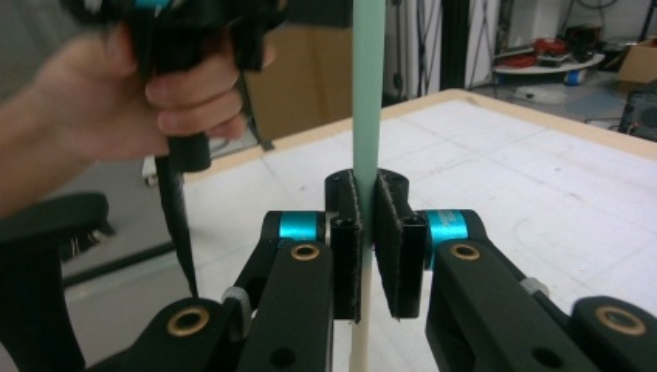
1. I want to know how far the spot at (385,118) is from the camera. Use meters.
0.611 m.
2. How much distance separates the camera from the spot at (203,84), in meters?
0.197 m.
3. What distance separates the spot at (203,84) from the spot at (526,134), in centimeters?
45.6 cm.
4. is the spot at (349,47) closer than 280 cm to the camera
Yes.
